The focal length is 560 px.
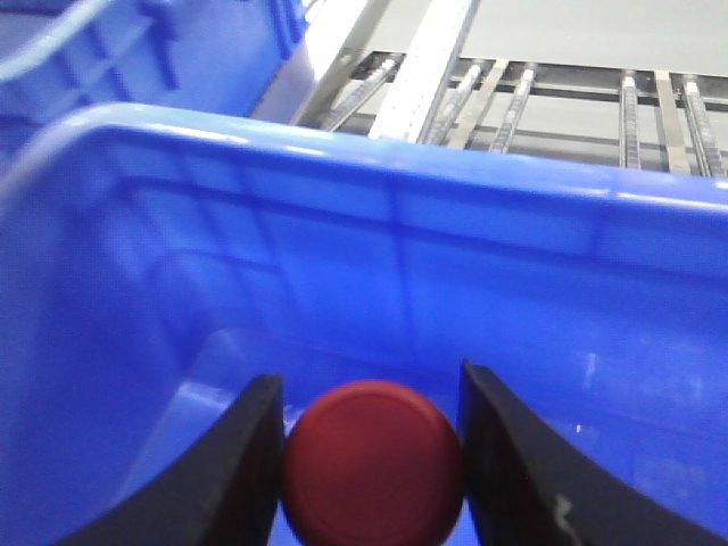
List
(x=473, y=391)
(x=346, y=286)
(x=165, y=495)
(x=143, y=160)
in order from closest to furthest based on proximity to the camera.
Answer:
1. (x=165, y=495)
2. (x=473, y=391)
3. (x=143, y=160)
4. (x=346, y=286)

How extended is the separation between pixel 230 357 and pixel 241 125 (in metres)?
0.160

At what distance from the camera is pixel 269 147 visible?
197 millimetres

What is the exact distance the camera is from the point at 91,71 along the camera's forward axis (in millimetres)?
298

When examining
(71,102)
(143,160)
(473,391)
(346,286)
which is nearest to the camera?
(473,391)

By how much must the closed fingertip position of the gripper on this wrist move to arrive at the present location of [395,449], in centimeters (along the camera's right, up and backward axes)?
(0.4, -0.3, 1.3)

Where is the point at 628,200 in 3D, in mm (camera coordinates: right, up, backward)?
(75, 17, -161)

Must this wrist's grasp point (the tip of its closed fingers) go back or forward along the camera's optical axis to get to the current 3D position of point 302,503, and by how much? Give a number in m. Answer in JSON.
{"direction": "back", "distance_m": 0.017}

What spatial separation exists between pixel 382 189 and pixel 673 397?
0.491 feet

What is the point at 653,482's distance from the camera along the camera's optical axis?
0.254 metres

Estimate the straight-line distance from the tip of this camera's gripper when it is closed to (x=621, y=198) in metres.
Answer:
0.099

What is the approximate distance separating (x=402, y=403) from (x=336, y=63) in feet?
1.432

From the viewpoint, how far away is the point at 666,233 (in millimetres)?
164

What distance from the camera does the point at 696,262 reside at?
0.552 ft

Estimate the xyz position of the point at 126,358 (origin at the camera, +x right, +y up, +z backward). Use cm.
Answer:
(-11.9, -4.8, -27.6)

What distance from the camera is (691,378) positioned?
0.705 ft

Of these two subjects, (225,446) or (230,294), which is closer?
(225,446)

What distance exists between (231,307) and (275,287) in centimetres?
4.8

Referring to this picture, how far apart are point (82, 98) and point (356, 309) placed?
0.185m

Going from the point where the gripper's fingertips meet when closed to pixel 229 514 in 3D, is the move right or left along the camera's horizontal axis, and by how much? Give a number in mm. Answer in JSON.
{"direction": "left", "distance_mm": 19}

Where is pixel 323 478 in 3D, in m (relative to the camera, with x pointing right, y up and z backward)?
(-0.008, -0.039, -0.102)

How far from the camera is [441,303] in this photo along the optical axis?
0.234 meters

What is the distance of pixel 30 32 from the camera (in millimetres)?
589

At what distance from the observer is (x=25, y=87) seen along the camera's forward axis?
26.4 centimetres

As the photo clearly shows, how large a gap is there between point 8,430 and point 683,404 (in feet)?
0.884

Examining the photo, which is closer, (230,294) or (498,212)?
(498,212)

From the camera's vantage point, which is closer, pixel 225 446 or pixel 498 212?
pixel 225 446
